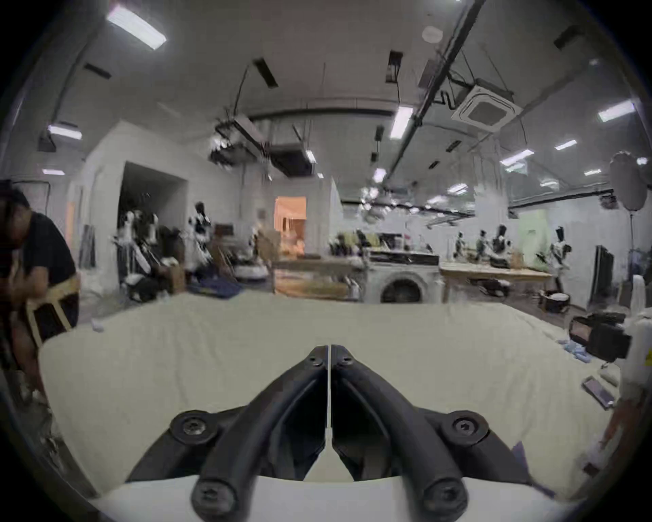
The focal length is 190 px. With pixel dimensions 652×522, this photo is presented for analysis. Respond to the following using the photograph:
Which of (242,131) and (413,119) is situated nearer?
(413,119)

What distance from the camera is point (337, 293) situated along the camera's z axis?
173.2 centimetres

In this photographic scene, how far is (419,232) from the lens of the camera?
300.92 inches

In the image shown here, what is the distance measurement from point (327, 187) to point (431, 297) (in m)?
5.715

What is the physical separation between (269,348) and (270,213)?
21.341 feet

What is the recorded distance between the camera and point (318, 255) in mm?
1832

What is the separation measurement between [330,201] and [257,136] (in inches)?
127.60

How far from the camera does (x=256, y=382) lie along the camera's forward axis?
0.351 m

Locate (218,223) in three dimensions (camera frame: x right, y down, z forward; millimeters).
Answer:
(-3194, -1127, 5088)

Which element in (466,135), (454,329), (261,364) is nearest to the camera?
(261,364)

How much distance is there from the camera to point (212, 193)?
15.611 feet

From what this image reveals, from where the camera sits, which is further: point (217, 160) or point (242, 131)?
point (217, 160)

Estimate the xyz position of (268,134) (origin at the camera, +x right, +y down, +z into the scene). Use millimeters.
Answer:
(-1880, -4128, 5254)

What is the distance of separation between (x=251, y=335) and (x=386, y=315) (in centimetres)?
58.2

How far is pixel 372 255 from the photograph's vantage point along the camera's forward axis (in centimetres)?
142.9

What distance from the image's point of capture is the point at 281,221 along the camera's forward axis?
650.8 cm

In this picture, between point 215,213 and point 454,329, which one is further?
point 215,213

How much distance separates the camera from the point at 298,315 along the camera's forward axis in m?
0.789

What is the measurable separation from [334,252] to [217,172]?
15.377ft

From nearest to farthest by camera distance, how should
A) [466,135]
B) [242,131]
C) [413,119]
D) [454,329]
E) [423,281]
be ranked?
[454,329] → [423,281] → [413,119] → [242,131] → [466,135]

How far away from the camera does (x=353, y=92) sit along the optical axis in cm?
318.9

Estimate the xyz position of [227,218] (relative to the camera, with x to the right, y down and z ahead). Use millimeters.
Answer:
(-3096, -1342, 5467)

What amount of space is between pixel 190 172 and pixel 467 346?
5767 mm
